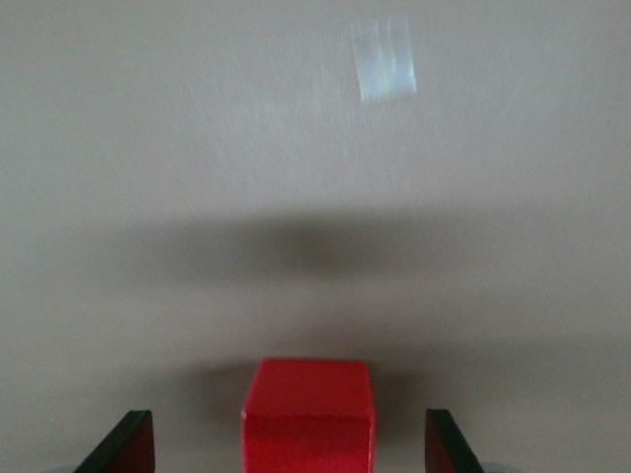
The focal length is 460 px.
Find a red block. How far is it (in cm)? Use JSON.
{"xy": [308, 419], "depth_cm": 15.9}
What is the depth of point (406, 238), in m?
0.201
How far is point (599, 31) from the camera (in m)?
0.188
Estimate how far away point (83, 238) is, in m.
0.202
